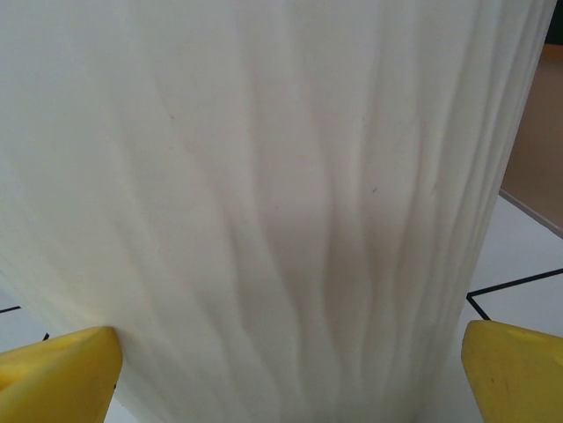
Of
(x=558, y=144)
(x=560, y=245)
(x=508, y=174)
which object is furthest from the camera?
(x=508, y=174)

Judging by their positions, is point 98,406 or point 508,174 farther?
point 508,174

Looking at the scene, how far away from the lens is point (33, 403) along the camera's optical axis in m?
0.06

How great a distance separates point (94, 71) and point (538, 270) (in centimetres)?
28.2

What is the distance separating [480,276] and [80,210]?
0.25 m

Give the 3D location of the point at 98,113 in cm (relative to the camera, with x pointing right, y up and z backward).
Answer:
(-3.5, 1.9, -6.6)

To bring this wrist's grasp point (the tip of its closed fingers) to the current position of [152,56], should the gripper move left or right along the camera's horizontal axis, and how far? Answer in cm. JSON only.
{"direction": "left", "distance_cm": 2.5}

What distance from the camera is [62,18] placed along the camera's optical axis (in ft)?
0.19

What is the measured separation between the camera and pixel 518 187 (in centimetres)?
32.2

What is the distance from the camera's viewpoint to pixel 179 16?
0.188 ft

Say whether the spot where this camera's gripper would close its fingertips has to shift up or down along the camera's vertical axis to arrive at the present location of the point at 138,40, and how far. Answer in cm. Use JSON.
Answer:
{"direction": "up", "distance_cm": 6.4}

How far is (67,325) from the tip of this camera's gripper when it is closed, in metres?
0.06

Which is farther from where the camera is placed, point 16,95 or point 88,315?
point 88,315

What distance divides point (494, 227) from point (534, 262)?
43mm

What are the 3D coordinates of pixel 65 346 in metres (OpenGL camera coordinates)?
(-0.049, -0.030, -0.079)

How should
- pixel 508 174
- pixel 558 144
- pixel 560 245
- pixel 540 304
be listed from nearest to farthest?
1. pixel 540 304
2. pixel 560 245
3. pixel 558 144
4. pixel 508 174

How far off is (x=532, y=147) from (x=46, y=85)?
39.5 centimetres

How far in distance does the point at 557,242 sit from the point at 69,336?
30.9cm

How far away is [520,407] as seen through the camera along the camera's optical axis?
7.1cm

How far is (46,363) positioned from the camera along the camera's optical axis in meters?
0.07

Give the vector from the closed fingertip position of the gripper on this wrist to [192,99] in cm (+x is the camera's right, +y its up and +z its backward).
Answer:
(-1.8, 5.6, 2.9)

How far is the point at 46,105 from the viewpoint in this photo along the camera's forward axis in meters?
0.07

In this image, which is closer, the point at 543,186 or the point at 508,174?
the point at 543,186

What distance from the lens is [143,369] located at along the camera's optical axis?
0.10 meters

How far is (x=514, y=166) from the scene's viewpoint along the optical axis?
34.6cm

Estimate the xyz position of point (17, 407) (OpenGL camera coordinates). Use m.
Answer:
(-0.046, -0.033, -0.060)
